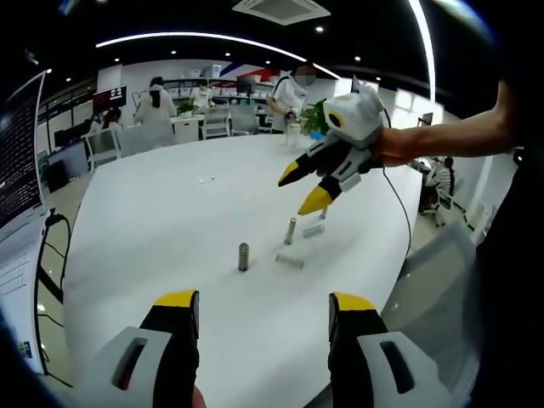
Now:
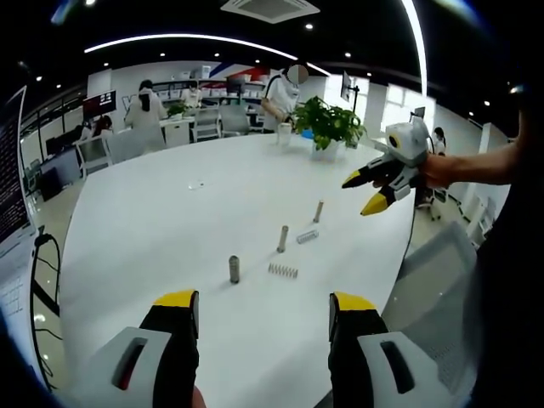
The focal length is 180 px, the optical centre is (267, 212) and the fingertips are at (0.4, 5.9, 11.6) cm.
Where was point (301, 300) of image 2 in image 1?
[306, 291]
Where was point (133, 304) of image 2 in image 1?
[138, 290]
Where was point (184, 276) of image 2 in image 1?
[190, 266]
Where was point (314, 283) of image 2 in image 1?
[318, 275]
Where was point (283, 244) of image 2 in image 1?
[290, 236]
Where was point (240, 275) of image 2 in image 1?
[249, 263]
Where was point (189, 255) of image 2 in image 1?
[198, 244]
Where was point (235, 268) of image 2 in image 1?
[245, 255]
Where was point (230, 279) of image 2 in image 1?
[239, 266]
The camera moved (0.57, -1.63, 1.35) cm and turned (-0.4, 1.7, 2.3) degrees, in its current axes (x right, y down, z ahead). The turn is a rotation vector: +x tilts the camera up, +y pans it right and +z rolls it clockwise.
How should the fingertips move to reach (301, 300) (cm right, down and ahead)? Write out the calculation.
In image 1: (306, 291)
Lens distortion: too large to triangulate
Depth ≈ 25.8 cm
Right of the camera ≈ 5.4 cm
Down from the camera ≈ 14.1 cm
Offset = (right, down, depth) - fingertips = (5.4, 14.1, 25.8) - (0.4, 5.9, 11.6) = (5.0, 8.2, 14.2) cm
Between the fingers? no
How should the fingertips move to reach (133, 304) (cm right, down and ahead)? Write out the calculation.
In image 1: (138, 290)
Lens distortion: too large to triangulate
Depth ≈ 20.3 cm
Right of the camera ≈ -21.7 cm
Down from the camera ≈ 15.1 cm
Offset = (right, down, depth) - fingertips = (-21.7, 15.1, 20.3) - (0.4, 5.9, 11.6) = (-22.1, 9.2, 8.7) cm
Between the fingers? no
